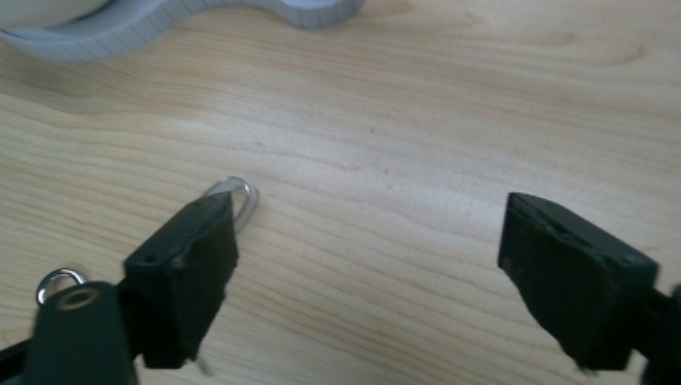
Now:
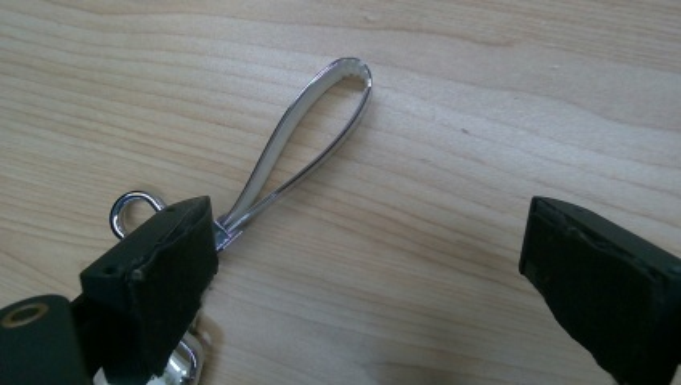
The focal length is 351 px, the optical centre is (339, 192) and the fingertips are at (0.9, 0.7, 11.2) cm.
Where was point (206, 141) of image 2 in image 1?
[129, 230]
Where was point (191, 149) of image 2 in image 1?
[117, 236]
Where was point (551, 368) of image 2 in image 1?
out of view
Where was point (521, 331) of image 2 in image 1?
out of view
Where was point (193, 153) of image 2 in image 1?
[118, 238]
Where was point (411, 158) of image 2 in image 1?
[300, 244]
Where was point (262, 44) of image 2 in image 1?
[181, 157]
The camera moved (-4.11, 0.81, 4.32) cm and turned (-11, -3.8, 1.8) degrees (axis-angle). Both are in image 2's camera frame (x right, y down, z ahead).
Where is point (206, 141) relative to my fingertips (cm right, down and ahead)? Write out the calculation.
Match in image 1: (129, 230)
Lens distortion: small
With the camera's turn undone = (129, 230) rotated by (11, 3.8, -1.8) degrees = (160, 168)
Shift in x = 160 - 206 = -46 px
Pixels from centre = 160 - 339 = -179 px
Depth = (focal length * move right - pixels from centre * move ahead) / shift = (351 * (-4.11) - (-179) * 4.32) / (-46) = (-1442.61 - (-773.28)) / (-46) = -669.33 / (-46) = 14.6 cm
Right of the camera = (x - centre x) * depth / focal length = (206 - 339) * 14.6 / 351 = -5.5 cm
Down from the camera = (y - centre y) * depth / focal length = (141 - 192) * 14.6 / 351 = -2.1 cm
Offset = (right, down, depth) - fingertips = (-5.5, -2.1, 14.6) - (0.9, 0.7, 11.2) = (-6.4, -2.8, 3.4) cm
Between the fingers? no
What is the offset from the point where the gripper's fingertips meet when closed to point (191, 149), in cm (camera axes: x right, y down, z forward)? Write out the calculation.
Match in image 1: (117, 236)
Lens distortion: small
With the camera's turn undone = (117, 236) rotated by (11, 3.8, -1.8) degrees = (150, 174)
Shift in x = 150 - 191 = -41 px
Pixels from centre = 150 - 339 = -189 px
Depth = (focal length * move right - pixels from centre * move ahead) / shift = (351 * (-4.11) - (-189) * 4.32) / (-41) = (-1442.61 - (-816.48)) / (-41) = -626.13 / (-41) = 15.3 cm
Right of the camera = (x - centre x) * depth / focal length = (191 - 339) * 15.3 / 351 = -6.5 cm
Down from the camera = (y - centre y) * depth / focal length = (149 - 192) * 15.3 / 351 = -1.9 cm
Offset = (right, down, depth) - fingertips = (-6.5, -1.9, 15.3) - (0.9, 0.7, 11.2) = (-7.4, -2.6, 4.1) cm
Between the fingers? no
